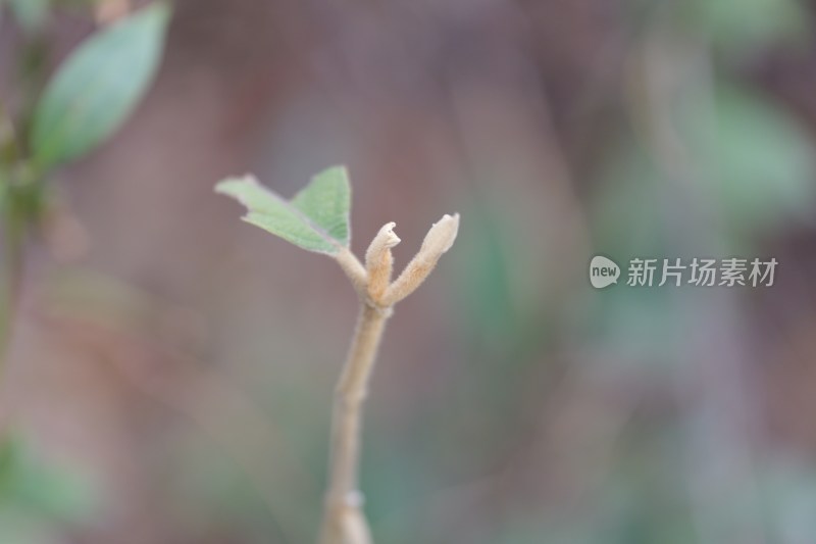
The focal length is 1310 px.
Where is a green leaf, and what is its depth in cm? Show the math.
Pixel: (301, 211)
Opposite edges: (215, 191), (348, 218)
Apparent size = sqrt((348 - 215)^2 + (218 - 191)^2) = 136 px
True size: about 2.0 cm
Distance from the camera = focal length * true size / apparent size = 1310 * 2.0 / 136 = 19.3 cm
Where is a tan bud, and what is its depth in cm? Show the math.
Pixel: (423, 259)
Opposite edges: (387, 305), (458, 214)
Apparent size = sqrt((458 - 387)^2 + (305 - 214)^2) = 115 px
True size: about 1.5 cm
Distance from the camera = focal length * true size / apparent size = 1310 * 1.5 / 115 = 17.1 cm
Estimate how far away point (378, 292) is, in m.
0.182
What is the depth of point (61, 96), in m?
0.272
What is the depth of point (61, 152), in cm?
26.8
